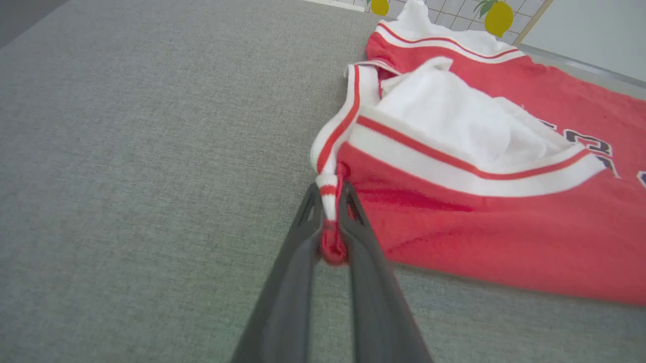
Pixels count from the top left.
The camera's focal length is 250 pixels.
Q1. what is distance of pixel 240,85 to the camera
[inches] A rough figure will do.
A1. 8 inches.

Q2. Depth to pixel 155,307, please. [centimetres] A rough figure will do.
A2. 12 centimetres.

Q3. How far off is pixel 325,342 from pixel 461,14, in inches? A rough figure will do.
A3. 35 inches.

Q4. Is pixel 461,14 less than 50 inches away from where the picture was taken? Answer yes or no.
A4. Yes.

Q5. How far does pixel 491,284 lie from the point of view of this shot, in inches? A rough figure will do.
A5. 5 inches.

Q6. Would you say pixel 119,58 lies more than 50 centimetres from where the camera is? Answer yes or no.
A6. No.

